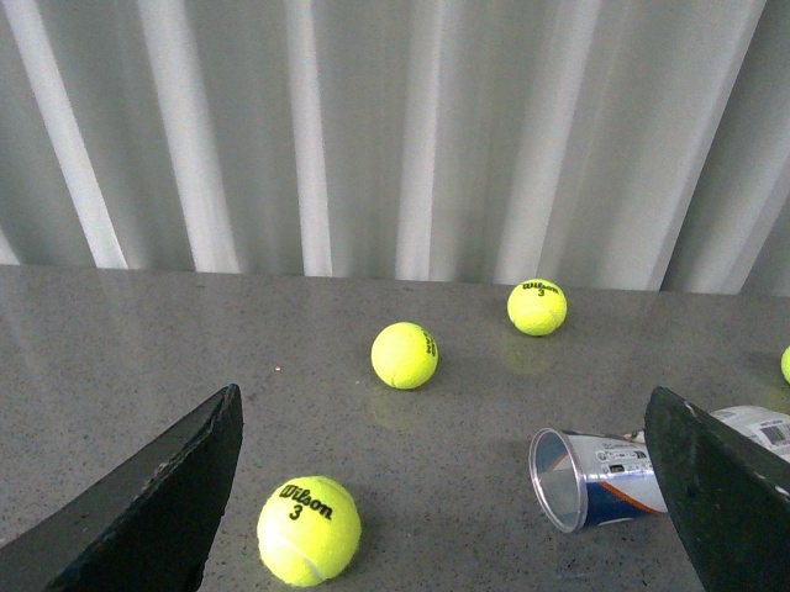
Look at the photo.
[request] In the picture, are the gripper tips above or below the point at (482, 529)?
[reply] The gripper tips appear above the point at (482, 529) in the picture.
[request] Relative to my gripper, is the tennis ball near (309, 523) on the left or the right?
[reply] The answer is left.
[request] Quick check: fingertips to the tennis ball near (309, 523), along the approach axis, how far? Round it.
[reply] 0.12 m along the approach axis.
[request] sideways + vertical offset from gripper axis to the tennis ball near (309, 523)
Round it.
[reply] It's 0.06 m left and 0.20 m down.
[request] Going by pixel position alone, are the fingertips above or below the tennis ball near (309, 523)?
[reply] The fingertips appear above the tennis ball near (309, 523) in the camera image.
